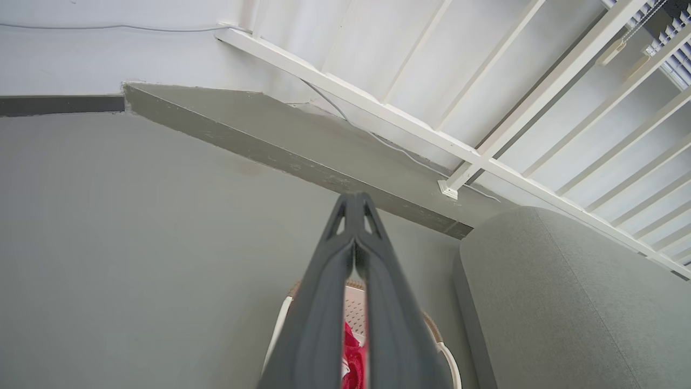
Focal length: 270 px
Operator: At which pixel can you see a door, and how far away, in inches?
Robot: not in frame
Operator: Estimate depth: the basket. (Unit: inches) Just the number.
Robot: 18.6
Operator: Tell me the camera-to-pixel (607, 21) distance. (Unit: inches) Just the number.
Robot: 23.3
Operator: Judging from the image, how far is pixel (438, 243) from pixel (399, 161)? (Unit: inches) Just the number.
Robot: 12.0
